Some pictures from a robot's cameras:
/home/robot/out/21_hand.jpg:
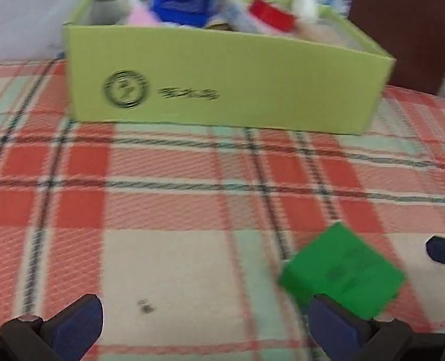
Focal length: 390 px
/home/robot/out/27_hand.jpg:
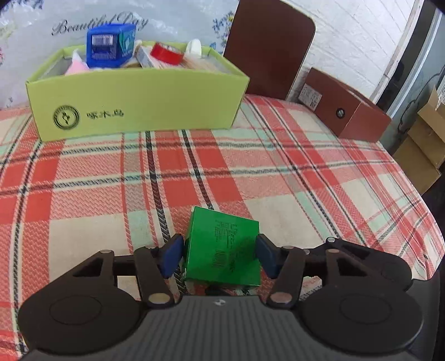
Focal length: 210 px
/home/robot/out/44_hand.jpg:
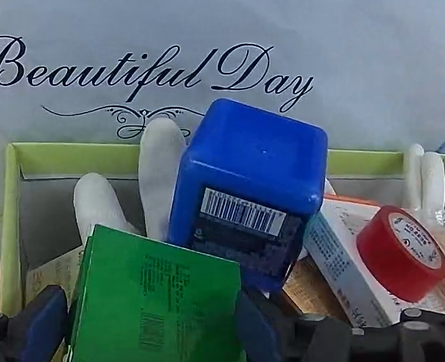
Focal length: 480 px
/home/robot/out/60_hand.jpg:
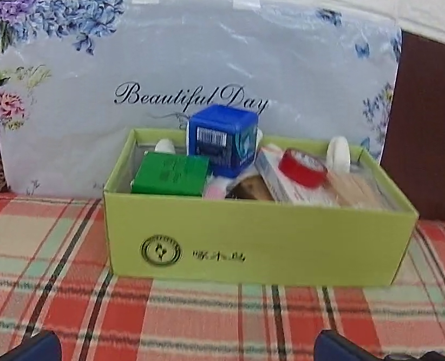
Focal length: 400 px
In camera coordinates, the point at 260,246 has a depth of 344 millimeters.
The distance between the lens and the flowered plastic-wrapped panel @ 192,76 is 438 millimeters.
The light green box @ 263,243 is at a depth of 342 millimeters.
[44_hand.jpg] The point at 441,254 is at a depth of 220 millimeters.
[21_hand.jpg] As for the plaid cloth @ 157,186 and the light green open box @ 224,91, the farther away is the light green open box.
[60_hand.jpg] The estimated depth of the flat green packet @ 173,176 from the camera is 352 millimeters.
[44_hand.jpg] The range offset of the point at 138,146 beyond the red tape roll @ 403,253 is 34 millimeters.
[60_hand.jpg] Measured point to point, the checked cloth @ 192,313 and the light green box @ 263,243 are 85 millimeters apart.
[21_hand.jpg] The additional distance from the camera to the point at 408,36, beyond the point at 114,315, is 282 millimeters.
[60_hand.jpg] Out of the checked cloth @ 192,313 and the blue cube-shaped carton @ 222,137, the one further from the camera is the blue cube-shaped carton.
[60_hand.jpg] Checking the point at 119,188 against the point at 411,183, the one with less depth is the point at 119,188.
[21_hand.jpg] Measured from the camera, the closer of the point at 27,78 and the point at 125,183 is the point at 125,183.
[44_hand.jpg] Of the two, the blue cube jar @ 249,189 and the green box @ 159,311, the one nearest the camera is the green box.
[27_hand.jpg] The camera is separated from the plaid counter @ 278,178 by 273 millimeters.
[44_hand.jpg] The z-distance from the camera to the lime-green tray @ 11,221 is 179 millimeters.
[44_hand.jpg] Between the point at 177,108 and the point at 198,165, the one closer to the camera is the point at 198,165.
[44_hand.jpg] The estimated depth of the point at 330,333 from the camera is 99 millimeters.
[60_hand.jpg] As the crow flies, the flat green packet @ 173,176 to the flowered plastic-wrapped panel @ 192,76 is 143 millimeters.
